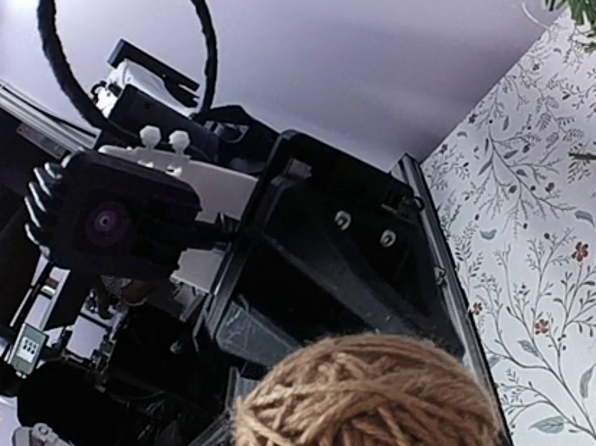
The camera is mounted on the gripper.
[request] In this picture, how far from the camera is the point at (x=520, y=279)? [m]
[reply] 0.445
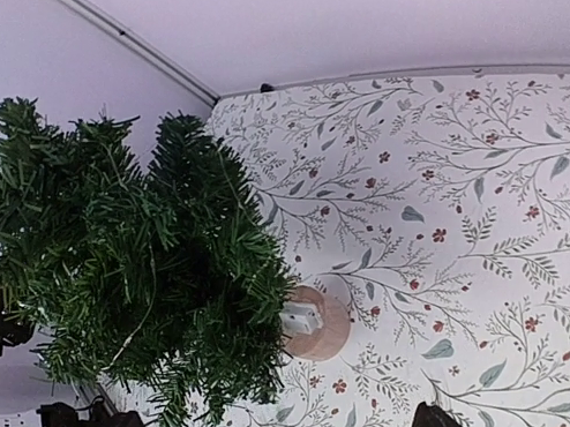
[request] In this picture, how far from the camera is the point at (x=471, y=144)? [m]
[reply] 0.428
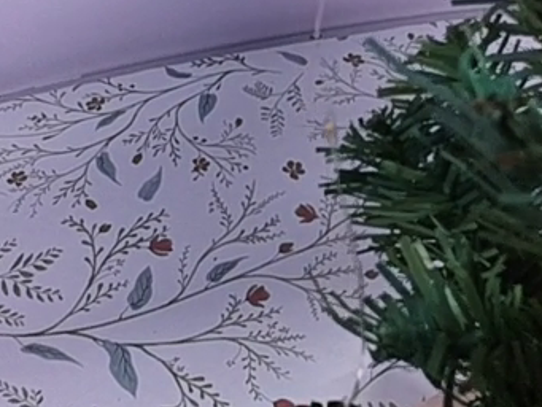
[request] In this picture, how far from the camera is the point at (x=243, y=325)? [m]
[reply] 0.340
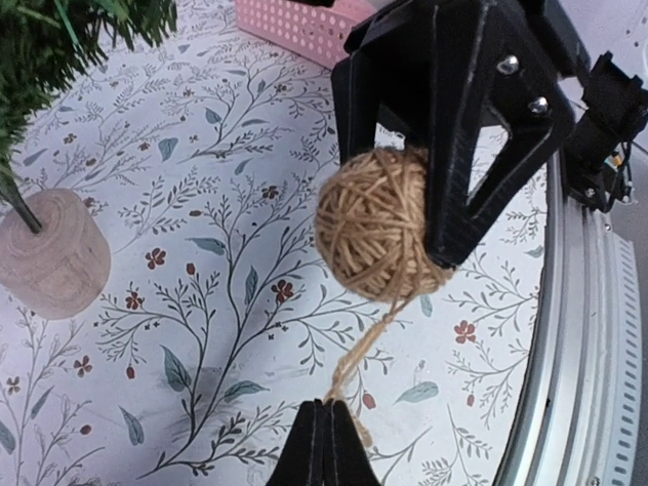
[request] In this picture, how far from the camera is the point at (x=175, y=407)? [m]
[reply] 0.179
